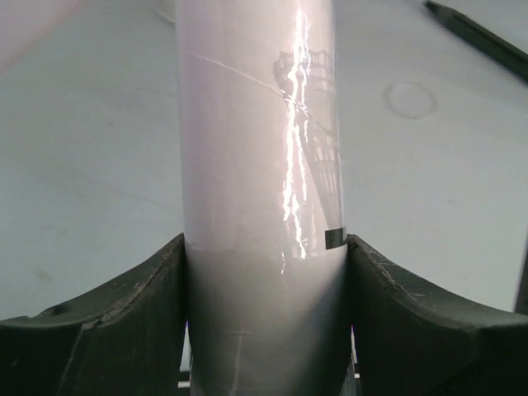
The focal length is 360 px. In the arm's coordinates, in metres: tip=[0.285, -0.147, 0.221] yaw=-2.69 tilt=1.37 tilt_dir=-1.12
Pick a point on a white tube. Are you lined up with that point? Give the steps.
White tube: pixel (256, 45)
Spot straight below the gripper: (270, 241)
Offset right in the image ≈ -0.003 m
Offset up in the image ≈ 0.036 m
Image right, in the arm's axes = (cos(yaw), sin(yaw)) = (cos(-2.69), sin(-2.69)) = (-0.900, -0.436)
Image up, in the arm's axes = (-sin(yaw), cos(yaw)) = (0.436, -0.900)
Move = offset right × image right + offset up × image up = -0.003 × (-0.900, -0.436) + 0.036 × (0.436, -0.900) = (0.018, -0.031) m
Goal = tip + move = (0.285, -0.147) + (0.018, -0.031) = (0.303, -0.178) m
Length of the move = √(0.018² + (-0.031)²) = 0.036 m
Lined up (within 0.02 m)? 0.036 ≥ 0.02, so no
